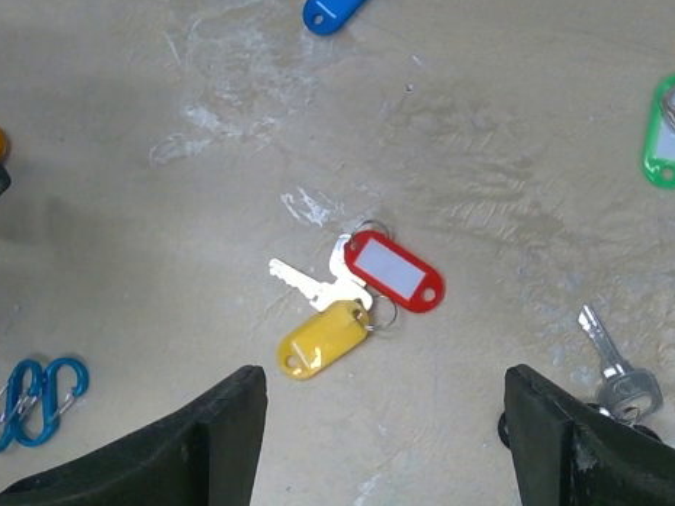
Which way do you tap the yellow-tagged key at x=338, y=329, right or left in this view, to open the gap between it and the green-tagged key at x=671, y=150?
left

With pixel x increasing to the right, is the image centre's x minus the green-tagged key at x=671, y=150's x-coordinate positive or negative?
negative

